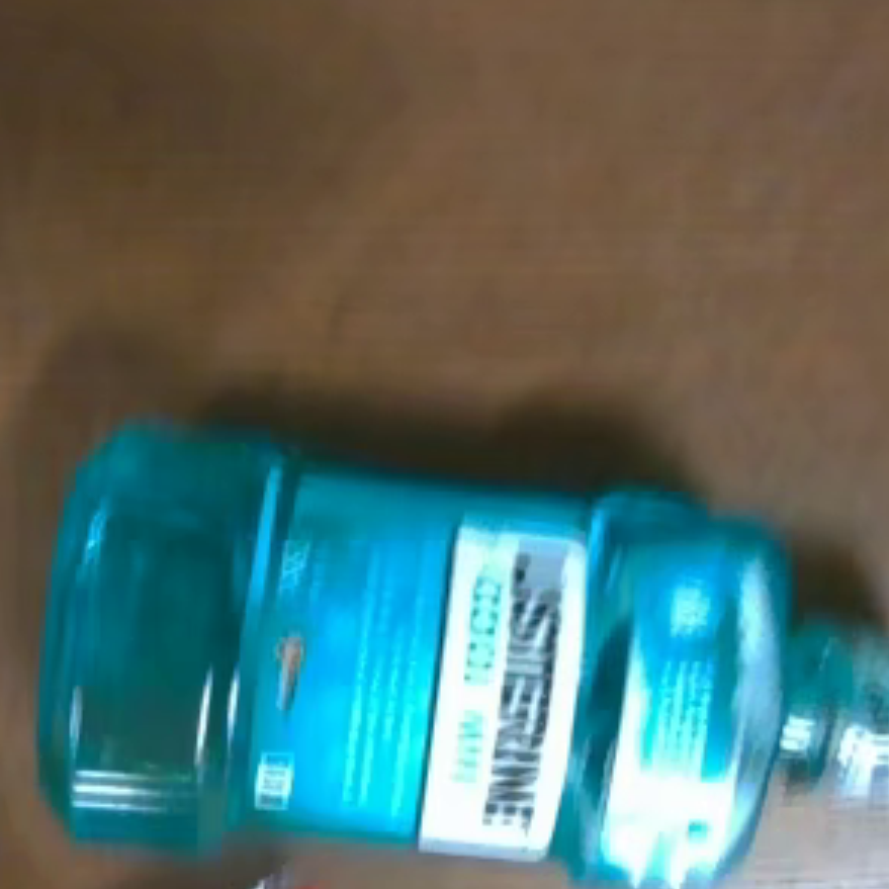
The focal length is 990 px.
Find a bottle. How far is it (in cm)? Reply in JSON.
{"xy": [435, 665], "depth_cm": 17.2}
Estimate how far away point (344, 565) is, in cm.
17.4
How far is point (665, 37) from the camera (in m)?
0.209
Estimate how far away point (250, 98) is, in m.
0.206
